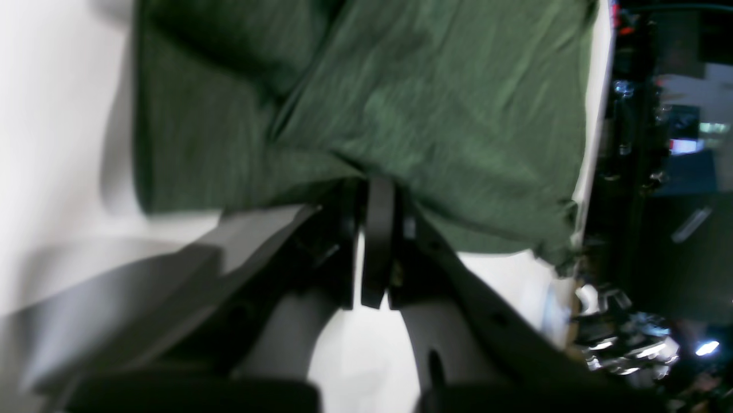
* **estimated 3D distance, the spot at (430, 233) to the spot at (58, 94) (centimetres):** 9
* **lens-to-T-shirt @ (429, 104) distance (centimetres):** 17
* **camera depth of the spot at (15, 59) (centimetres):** 6
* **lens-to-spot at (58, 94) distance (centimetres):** 7
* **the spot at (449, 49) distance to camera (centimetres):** 18
